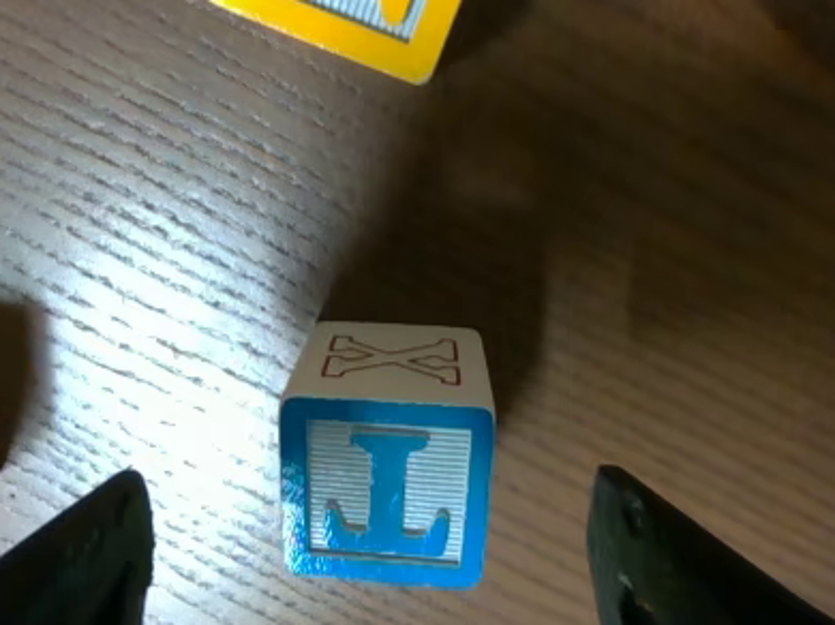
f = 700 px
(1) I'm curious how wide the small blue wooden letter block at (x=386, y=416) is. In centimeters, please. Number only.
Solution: 3
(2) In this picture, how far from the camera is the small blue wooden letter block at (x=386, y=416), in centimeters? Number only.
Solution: 9
